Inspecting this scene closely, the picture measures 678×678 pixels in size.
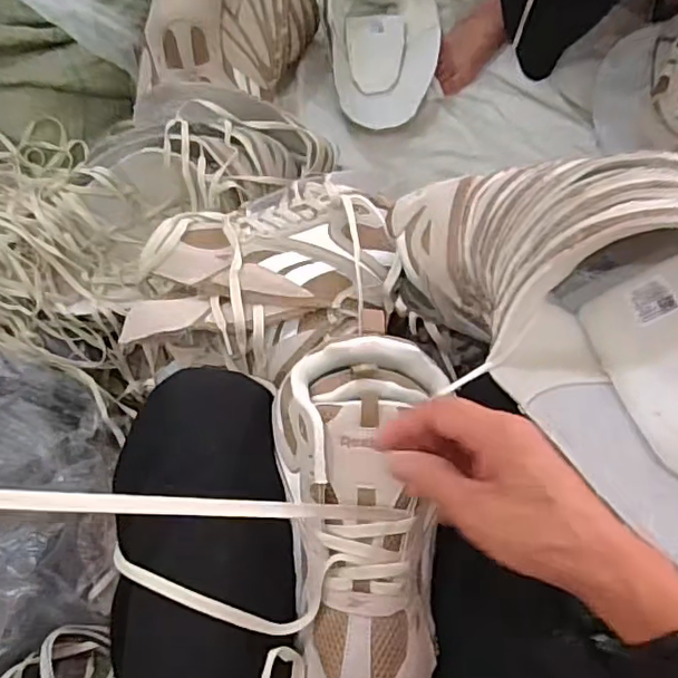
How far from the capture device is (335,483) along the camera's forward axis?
39.1 centimetres

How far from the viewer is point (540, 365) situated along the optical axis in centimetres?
42.1

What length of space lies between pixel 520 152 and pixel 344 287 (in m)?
0.546

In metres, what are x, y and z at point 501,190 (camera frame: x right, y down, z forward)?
(0.126, -0.115, 0.512)

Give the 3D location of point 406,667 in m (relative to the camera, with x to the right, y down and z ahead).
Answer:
(0.040, 0.198, 0.382)

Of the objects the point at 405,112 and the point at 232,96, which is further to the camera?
the point at 405,112

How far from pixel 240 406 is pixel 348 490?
10.0 centimetres

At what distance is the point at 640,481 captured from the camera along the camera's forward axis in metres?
0.384

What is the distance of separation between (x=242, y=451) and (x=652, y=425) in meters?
0.257

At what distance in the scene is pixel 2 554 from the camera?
606mm

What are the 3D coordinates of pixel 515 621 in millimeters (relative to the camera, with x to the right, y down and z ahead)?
(104, 168, 380)

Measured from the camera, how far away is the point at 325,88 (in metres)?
1.002

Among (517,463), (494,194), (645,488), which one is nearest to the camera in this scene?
(517,463)

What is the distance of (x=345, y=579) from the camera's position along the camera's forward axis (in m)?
0.384

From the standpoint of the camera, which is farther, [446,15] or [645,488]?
[446,15]

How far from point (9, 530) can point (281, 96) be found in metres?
0.719

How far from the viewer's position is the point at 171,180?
2.690 ft

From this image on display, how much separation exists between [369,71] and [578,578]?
901mm

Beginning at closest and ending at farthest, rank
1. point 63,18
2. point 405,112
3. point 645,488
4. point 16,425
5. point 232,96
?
1. point 645,488
2. point 16,425
3. point 232,96
4. point 63,18
5. point 405,112

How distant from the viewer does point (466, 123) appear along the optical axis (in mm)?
1038

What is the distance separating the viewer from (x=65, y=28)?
85.9 cm

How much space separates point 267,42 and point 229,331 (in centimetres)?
58.7

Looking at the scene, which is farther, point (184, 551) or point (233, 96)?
point (233, 96)
